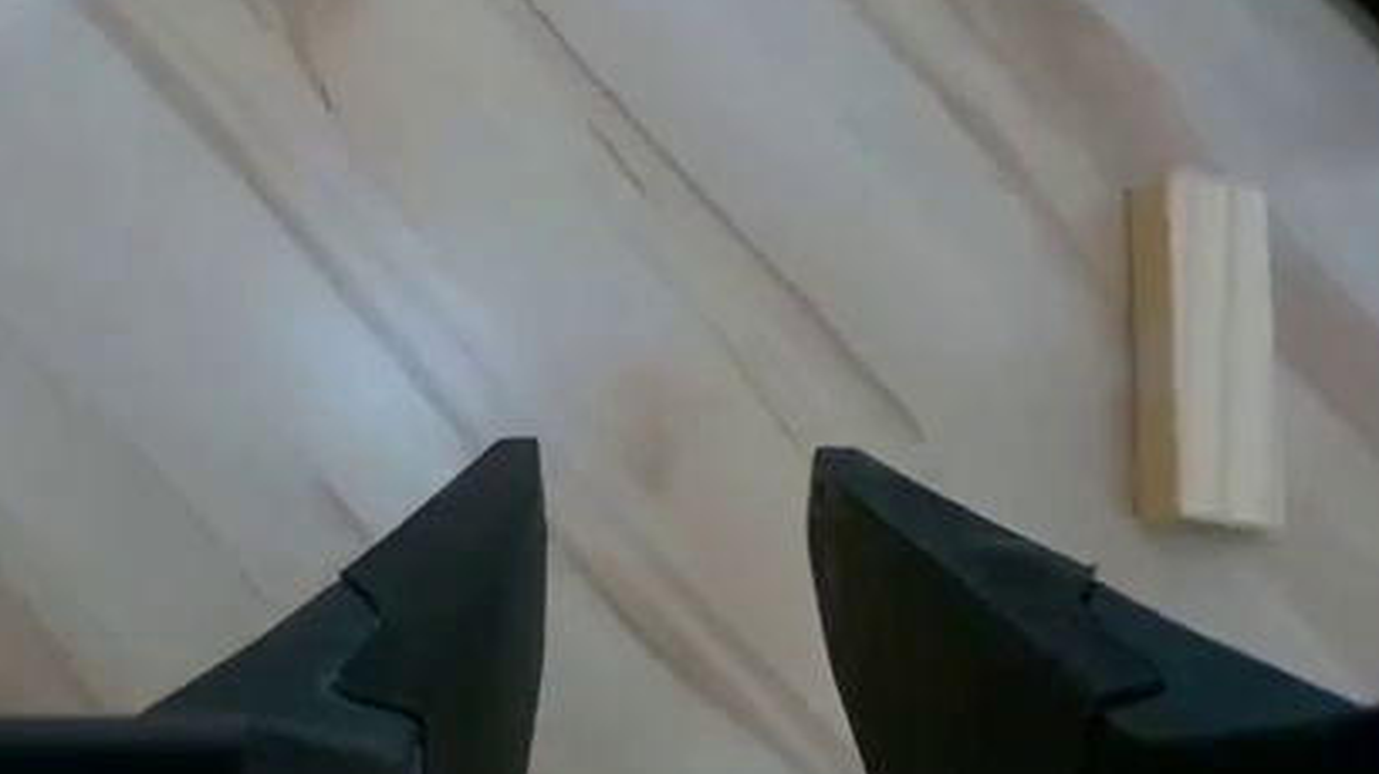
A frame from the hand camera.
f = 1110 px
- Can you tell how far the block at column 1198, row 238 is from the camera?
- Estimated at 244 millimetres.
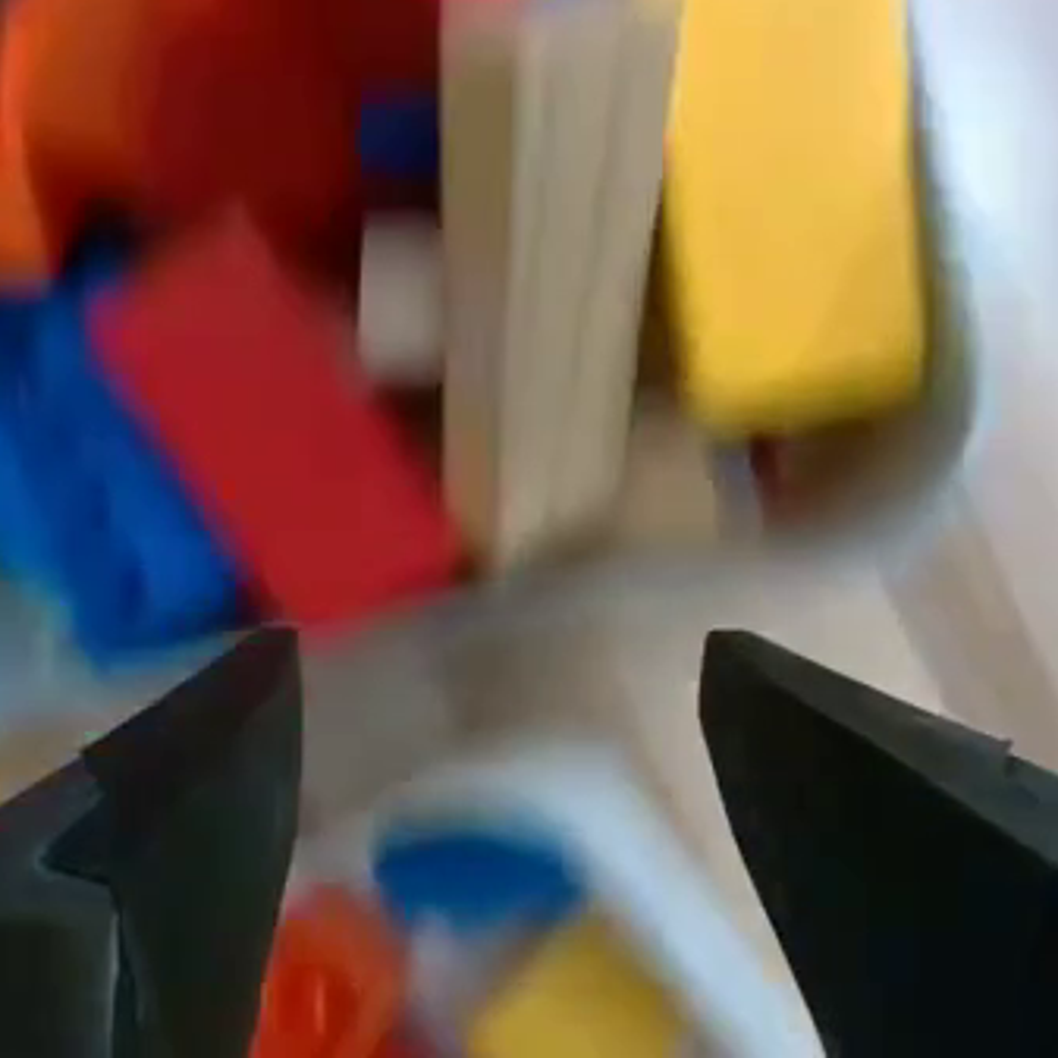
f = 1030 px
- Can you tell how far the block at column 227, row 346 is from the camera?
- Estimated at 143 millimetres.
